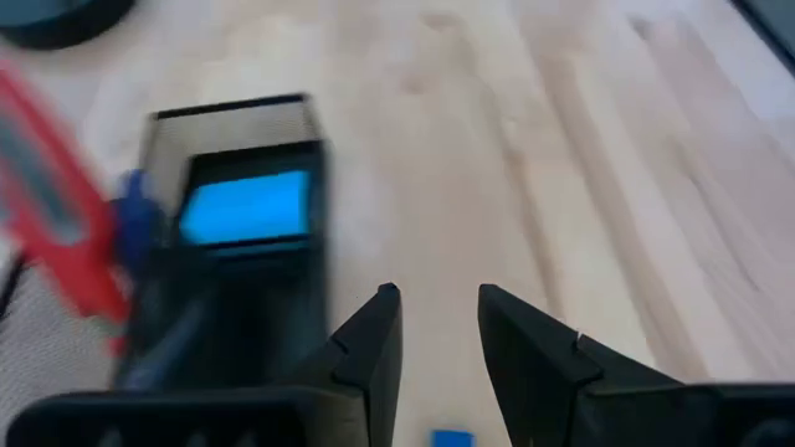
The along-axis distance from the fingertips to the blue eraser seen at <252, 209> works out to 6.5 in.
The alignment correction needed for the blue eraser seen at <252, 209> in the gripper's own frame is 4.4 in left and 1.0 in down.
